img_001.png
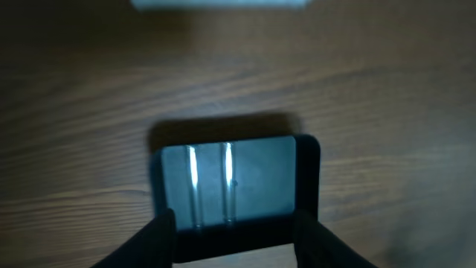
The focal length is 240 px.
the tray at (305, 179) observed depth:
296 mm
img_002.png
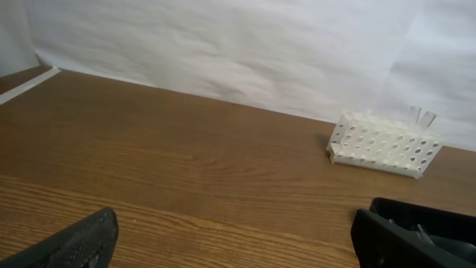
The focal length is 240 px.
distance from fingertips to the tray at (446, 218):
391 mm
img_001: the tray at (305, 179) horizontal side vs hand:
Right
